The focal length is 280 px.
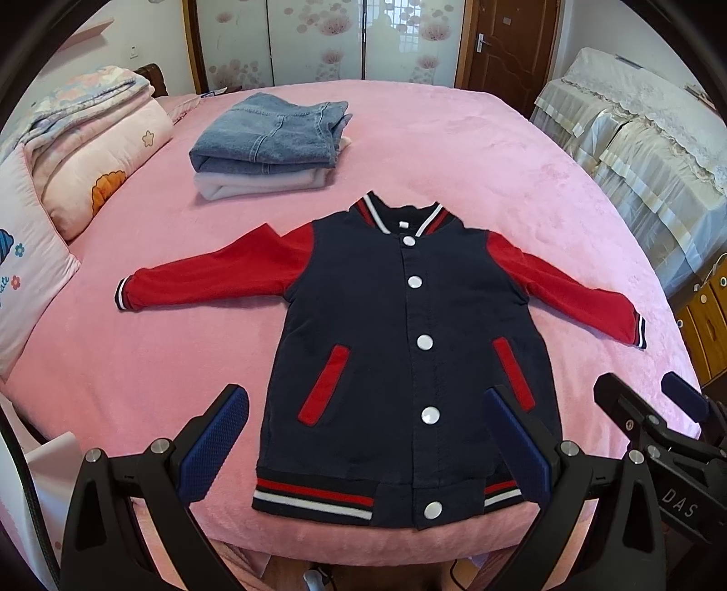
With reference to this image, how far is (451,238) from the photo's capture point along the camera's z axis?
38.3 cm

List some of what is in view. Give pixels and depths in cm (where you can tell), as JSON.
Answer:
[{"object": "pink bed", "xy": [454, 150], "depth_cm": 57.8}, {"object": "navy jacket", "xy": [386, 345], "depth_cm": 28.8}, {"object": "brown door", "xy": [508, 41]}, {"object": "folded quilt", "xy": [91, 150]}]

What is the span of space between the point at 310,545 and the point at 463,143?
0.843 m

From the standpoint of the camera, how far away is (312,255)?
1.169 ft

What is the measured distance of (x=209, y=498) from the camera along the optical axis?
0.198m

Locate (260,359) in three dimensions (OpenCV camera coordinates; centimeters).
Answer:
(-11.0, 5.4, 28.6)

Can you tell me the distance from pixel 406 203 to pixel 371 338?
264mm

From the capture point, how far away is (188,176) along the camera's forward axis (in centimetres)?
53.7

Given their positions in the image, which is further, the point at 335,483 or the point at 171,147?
the point at 171,147

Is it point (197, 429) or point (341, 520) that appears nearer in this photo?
point (197, 429)

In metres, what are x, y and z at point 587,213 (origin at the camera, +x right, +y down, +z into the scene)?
(0.518, -0.220, 0.461)

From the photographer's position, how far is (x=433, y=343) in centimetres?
28.9

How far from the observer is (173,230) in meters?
0.418

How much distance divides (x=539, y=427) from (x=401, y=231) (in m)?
0.354

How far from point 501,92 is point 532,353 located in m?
3.047

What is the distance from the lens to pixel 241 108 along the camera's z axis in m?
0.459

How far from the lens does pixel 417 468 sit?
0.213 metres

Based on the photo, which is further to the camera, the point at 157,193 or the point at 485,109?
the point at 485,109
